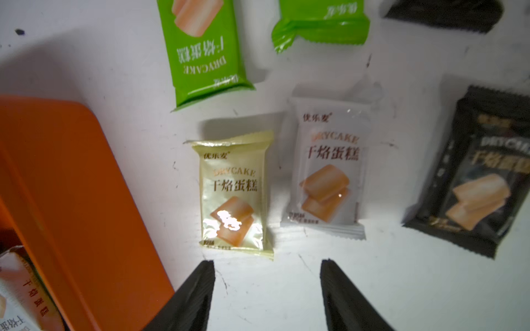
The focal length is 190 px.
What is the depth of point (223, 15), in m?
0.102
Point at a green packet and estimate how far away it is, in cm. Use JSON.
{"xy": [199, 28], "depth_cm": 10.4}
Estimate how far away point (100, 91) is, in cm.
13.1
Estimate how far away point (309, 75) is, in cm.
11.6
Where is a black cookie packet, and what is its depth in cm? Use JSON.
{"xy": [479, 186], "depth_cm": 10.3}
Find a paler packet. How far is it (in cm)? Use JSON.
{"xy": [232, 183], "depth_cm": 11.9}
